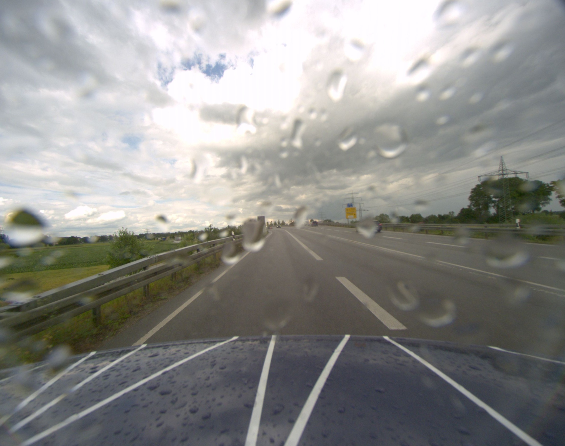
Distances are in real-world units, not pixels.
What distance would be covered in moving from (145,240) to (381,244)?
723 inches

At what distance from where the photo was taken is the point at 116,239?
16.2 metres

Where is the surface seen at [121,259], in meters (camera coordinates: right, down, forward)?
(-12.93, 2.89, 16.79)

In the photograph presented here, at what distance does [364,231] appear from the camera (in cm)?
2734

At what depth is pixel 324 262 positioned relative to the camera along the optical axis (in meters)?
9.05

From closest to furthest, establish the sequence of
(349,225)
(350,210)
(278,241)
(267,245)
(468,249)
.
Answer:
(468,249) → (267,245) → (278,241) → (349,225) → (350,210)

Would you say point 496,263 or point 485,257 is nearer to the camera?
point 496,263

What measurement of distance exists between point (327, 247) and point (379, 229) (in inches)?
495

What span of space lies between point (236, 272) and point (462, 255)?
31.8ft

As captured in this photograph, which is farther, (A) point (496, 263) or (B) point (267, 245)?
(B) point (267, 245)

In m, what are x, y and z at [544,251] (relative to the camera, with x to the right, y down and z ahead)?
(11.19, 1.22, 9.70)

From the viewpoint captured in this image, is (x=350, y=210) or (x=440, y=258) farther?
(x=350, y=210)

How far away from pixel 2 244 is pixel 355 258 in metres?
13.1

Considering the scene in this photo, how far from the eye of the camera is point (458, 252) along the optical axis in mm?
10395

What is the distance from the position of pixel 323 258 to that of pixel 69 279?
108 ft

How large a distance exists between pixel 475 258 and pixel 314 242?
10.3 meters

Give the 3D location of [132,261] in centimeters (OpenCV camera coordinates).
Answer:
(-1136, 290, 1586)

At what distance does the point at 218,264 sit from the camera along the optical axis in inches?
371

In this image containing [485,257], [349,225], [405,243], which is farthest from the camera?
[349,225]

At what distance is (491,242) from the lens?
13.2 m

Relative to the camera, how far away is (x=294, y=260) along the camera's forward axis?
386 inches

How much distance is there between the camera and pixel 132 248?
16.5 m

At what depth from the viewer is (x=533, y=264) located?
24.7 ft
